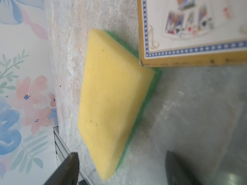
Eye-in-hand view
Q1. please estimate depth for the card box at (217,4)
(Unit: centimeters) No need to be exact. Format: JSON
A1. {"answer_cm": 5}

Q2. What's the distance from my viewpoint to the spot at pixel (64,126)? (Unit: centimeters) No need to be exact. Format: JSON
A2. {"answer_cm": 32}

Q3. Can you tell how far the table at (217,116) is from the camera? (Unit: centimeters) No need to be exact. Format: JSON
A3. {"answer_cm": 7}

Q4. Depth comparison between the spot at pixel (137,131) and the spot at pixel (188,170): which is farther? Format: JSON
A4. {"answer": "spot at pixel (137,131)"}

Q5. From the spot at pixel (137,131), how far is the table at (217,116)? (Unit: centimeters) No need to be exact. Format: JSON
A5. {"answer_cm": 6}

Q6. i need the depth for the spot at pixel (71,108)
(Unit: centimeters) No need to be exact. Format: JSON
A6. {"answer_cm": 26}

